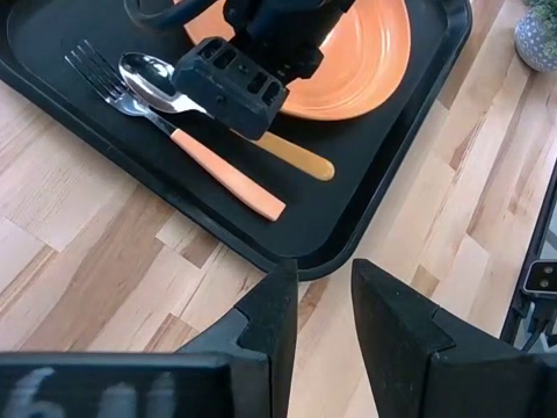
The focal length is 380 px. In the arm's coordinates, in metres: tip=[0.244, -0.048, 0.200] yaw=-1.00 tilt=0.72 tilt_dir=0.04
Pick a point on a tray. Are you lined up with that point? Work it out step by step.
Tray: at (22, 34)
Spot straight below the gripper: (199, 299)
Error right in the picture ≈ -0.147 m
Error up in the picture ≈ 0.194 m
Picture right, in the arm's axes = (cos(yaw), sin(yaw)) = (cos(-1.00), sin(-1.00)) = (0.540, -0.841)
Picture up, in the arm's axes = (-sin(yaw), cos(yaw)) = (0.841, 0.540)
Move = error right × picture right + error up × picture up = -0.147 × (0.540, -0.841) + 0.194 × (0.841, 0.540) = (0.084, 0.228) m
Goal = tip + move = (0.244, -0.048) + (0.084, 0.228) = (0.328, 0.180) m
Distance to move = √(0.084² + 0.228²) = 0.243 m
Lined up (within 0.02 m)? 0.243 ≥ 0.02, so no
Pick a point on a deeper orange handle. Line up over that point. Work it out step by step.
Deeper orange handle: at (247, 191)
Spot straight below the gripper: (199, 299)
Error right in the picture ≈ 0.032 m
Error up in the picture ≈ 0.089 m
Picture right, in the arm's axes = (cos(yaw), sin(yaw)) = (cos(-1.00), sin(-1.00)) = (0.540, -0.841)
Picture up, in the arm's axes = (-sin(yaw), cos(yaw)) = (0.841, 0.540)
Move = error right × picture right + error up × picture up = 0.032 × (0.540, -0.841) + 0.089 × (0.841, 0.540) = (0.092, 0.021) m
Goal = tip + move = (0.244, -0.048) + (0.092, 0.021) = (0.336, -0.027) m
Distance to move = √(0.092² + 0.021²) = 0.094 m
Lined up already (within 0.02 m)? 0.094 ≥ 0.02, so no
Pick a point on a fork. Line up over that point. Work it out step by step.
Fork: at (87, 62)
Spot straight below the gripper: (199, 299)
Error right in the picture ≈ -0.101 m
Error up in the picture ≈ 0.183 m
Picture right, in the arm's axes = (cos(yaw), sin(yaw)) = (cos(-1.00), sin(-1.00)) = (0.540, -0.841)
Picture up, in the arm's axes = (-sin(yaw), cos(yaw)) = (0.841, 0.540)
Move = error right × picture right + error up × picture up = -0.101 × (0.540, -0.841) + 0.183 × (0.841, 0.540) = (0.099, 0.184) m
Goal = tip + move = (0.244, -0.048) + (0.099, 0.184) = (0.343, 0.136) m
Distance to move = √(0.099² + 0.184²) = 0.209 m
Lined up already (within 0.02 m)? 0.209 ≥ 0.02, so no
